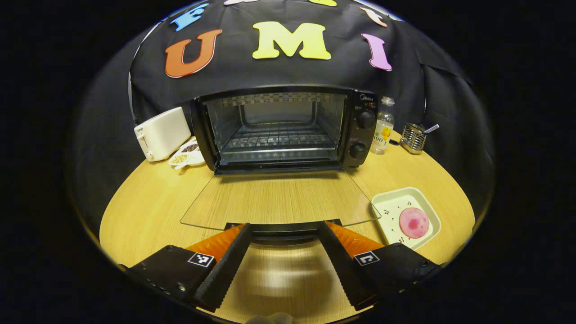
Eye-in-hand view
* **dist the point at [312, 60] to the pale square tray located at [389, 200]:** 62 cm.
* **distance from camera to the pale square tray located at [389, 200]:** 21 cm.
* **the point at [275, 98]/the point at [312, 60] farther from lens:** The point at [312, 60].
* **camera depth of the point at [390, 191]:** 21 cm.
